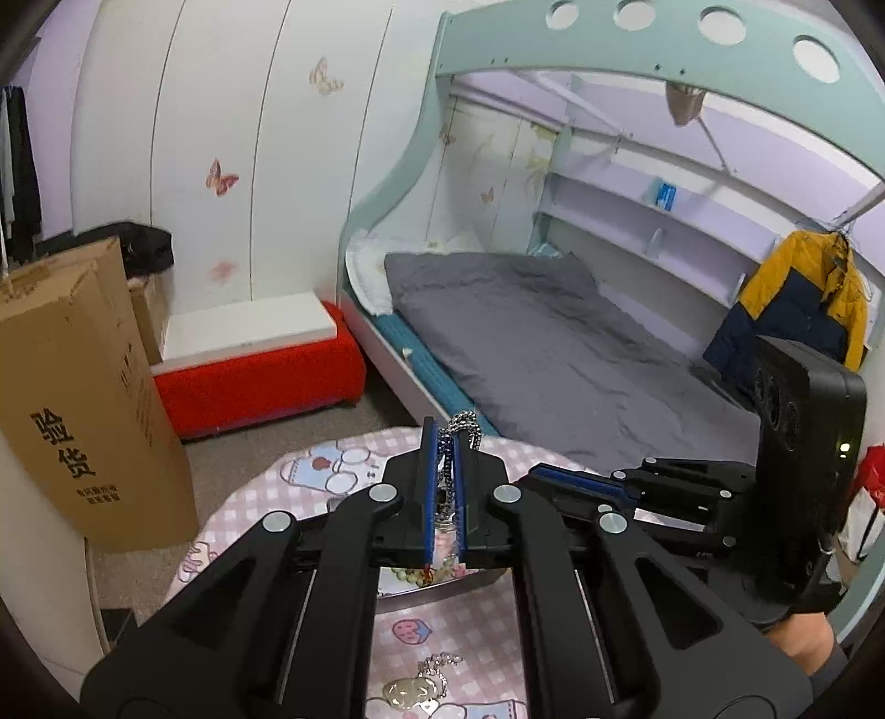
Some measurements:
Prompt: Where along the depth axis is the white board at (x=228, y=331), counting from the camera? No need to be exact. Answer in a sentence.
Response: Relative to the camera, the white board at (x=228, y=331) sits at a depth of 101 cm.

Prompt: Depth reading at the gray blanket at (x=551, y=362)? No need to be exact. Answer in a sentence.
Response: The depth of the gray blanket at (x=551, y=362) is 99 cm.

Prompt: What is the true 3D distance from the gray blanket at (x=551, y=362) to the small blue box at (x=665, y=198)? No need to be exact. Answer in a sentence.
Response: Measured point to point, the gray blanket at (x=551, y=362) and the small blue box at (x=665, y=198) are 101 cm apart.

